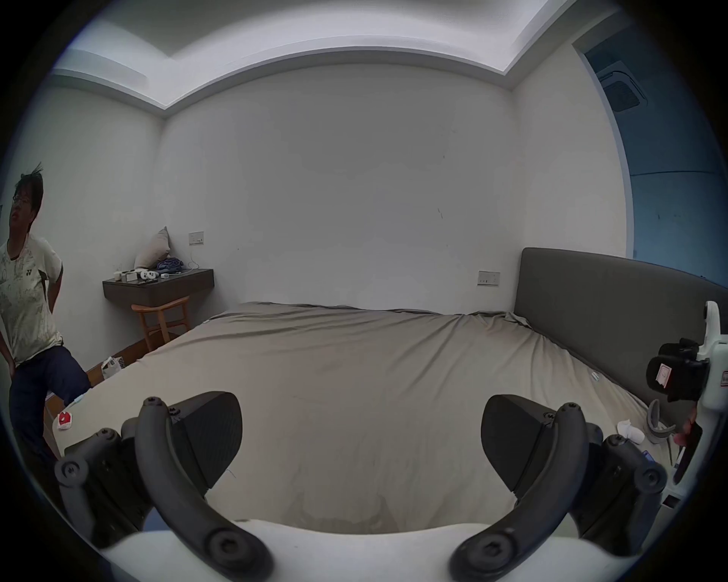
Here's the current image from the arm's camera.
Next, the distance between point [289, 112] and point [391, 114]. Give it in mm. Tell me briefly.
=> The distance is about 711 mm.
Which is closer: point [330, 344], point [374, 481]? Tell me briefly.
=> It looks like point [374, 481] is nearer.
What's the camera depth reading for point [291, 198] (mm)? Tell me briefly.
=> 1258 mm, roughly.
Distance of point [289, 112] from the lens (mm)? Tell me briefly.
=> Somewhere near 1110 mm.
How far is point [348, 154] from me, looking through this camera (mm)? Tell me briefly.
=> I'd estimate 1183 mm.
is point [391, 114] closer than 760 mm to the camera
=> Nope
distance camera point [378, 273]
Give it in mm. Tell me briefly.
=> 1344 mm or so.
